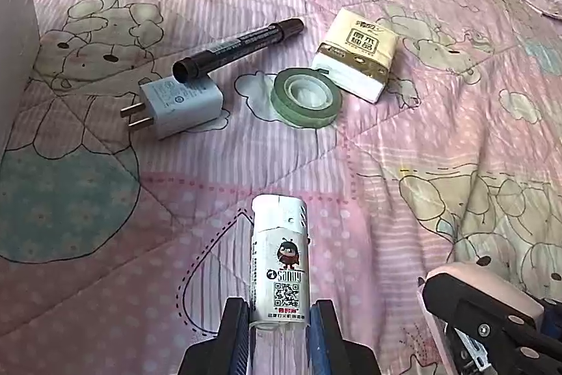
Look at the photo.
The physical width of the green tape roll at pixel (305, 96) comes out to 5 centimeters.
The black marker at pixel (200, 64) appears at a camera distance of 22 centimeters.
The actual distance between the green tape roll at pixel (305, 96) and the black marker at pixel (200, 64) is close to 8 centimeters.
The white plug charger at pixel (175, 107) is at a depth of 21 centimeters.
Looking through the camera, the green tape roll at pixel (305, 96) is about 26 centimeters away.
